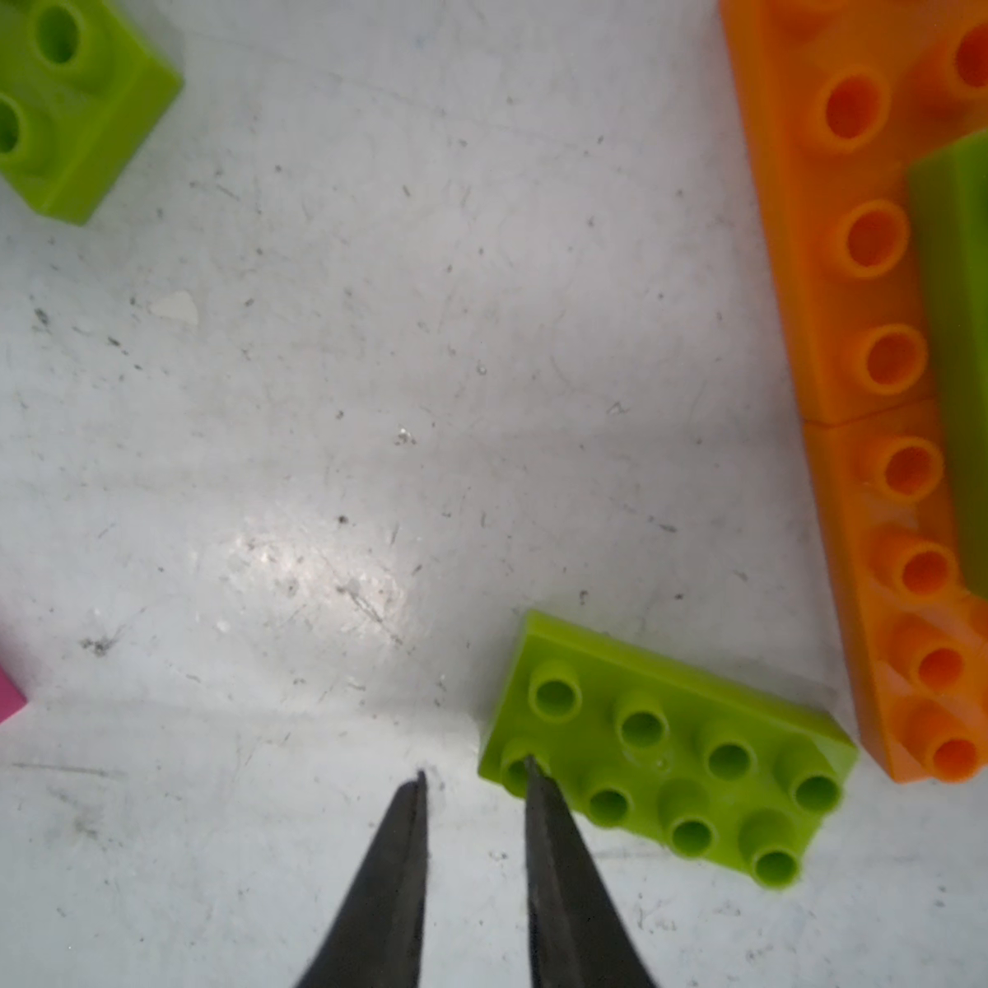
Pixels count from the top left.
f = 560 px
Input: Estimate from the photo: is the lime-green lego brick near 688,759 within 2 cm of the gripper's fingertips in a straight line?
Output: No
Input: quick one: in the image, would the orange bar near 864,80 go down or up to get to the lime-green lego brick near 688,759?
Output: Down
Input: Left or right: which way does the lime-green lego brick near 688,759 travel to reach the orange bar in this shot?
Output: Right
